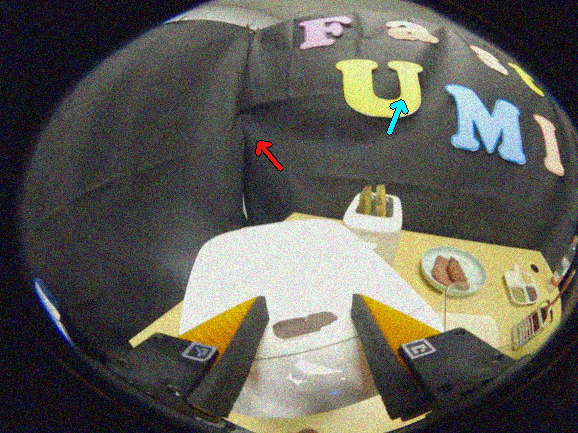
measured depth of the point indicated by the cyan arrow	503 mm
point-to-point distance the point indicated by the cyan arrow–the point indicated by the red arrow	673 mm
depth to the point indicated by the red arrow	872 mm
